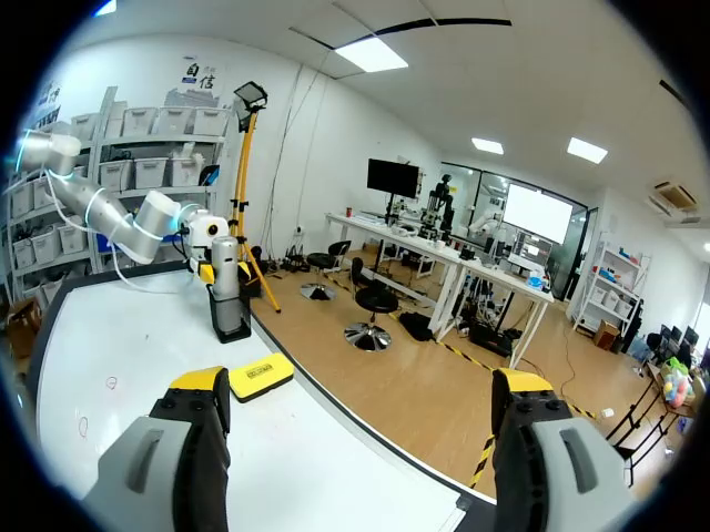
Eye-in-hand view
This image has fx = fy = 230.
**How far off is the spot at <477, 134> from whoever took this picture? Measure in metres.**
roughly 3.34m

**How far from the camera would you say the spot at <496, 181> is? Measure in metres.**
roughly 4.63m

**The spot at <208, 359> or the spot at <181, 389>: which one is nearer the camera?**
the spot at <181, 389>

**Say how far the spot at <477, 134> is from the spot at <208, 359>. Measure in metres.**
roughly 4.67m

**Okay, the spot at <295, 178> versus the spot at <482, 201>: which one's closer to the camera?**
the spot at <295, 178>

